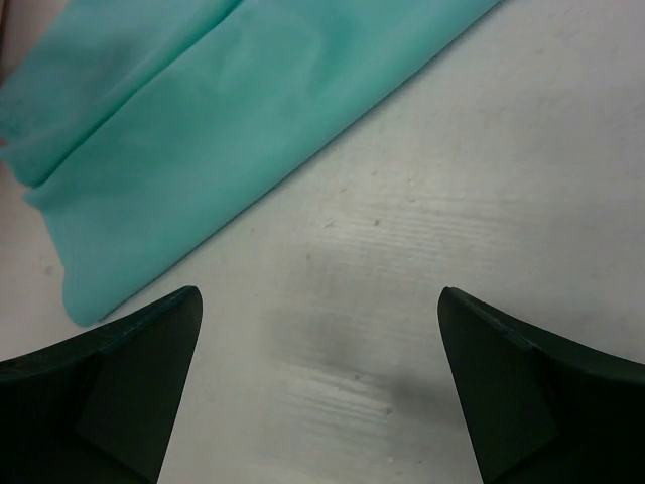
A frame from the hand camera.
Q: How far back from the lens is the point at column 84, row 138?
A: 26.1 centimeters.
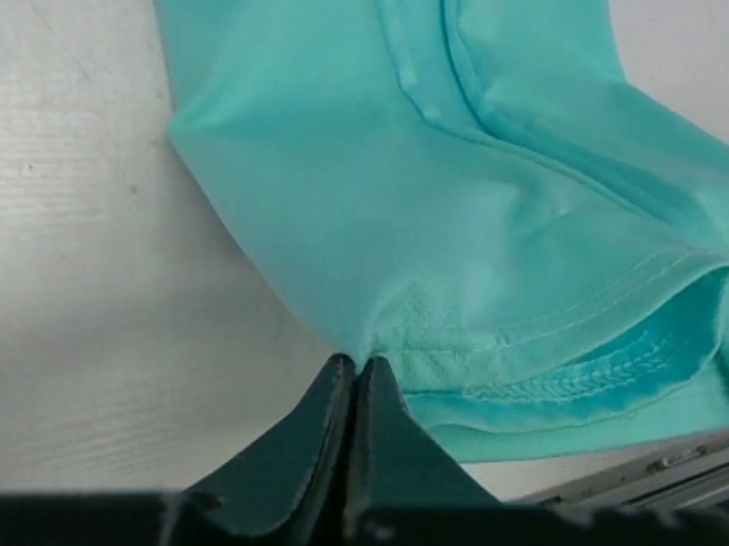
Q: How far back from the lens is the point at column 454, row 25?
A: 33.3 centimeters.
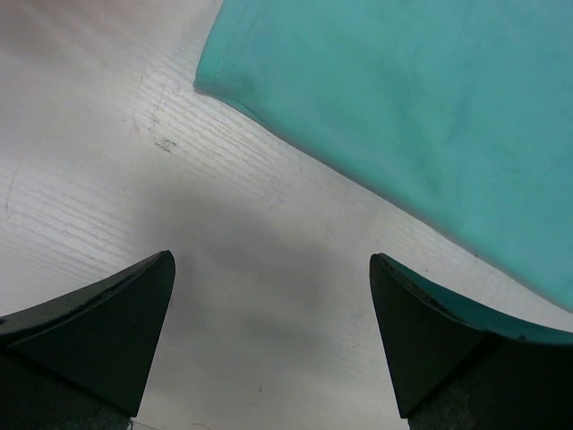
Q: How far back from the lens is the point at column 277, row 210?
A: 18.9 centimeters.
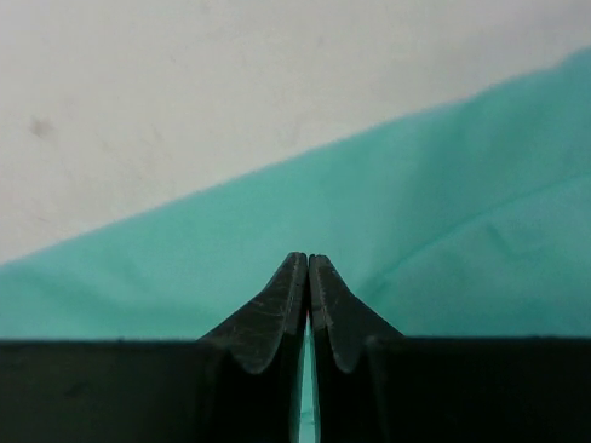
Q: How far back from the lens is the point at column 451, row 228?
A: 23.6 centimeters.
